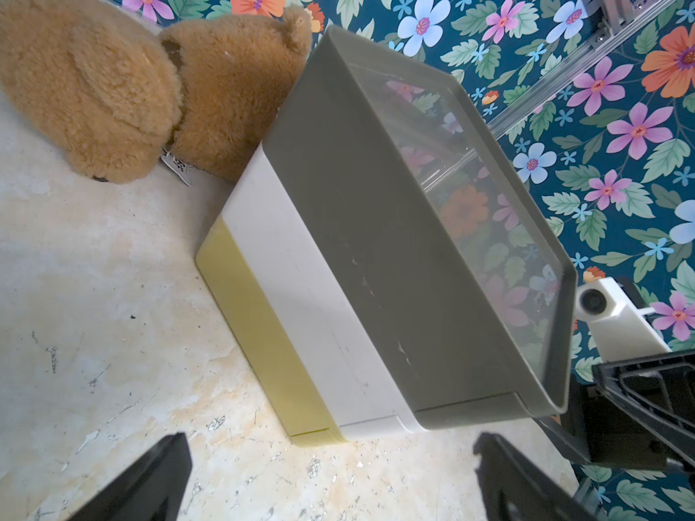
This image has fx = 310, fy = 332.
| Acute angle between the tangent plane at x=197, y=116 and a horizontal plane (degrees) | 68 |
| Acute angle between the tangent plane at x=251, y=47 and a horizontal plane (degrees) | 29 |
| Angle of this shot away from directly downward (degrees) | 51 |
